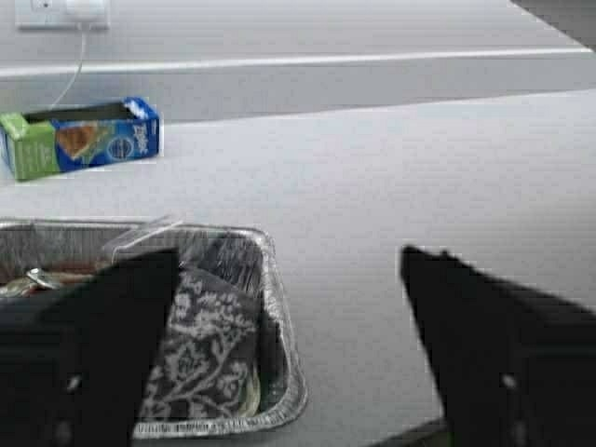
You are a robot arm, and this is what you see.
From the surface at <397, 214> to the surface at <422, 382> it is 25.6 cm.
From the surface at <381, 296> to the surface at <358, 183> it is 20.7 cm.
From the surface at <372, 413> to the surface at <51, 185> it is 43.1 cm.
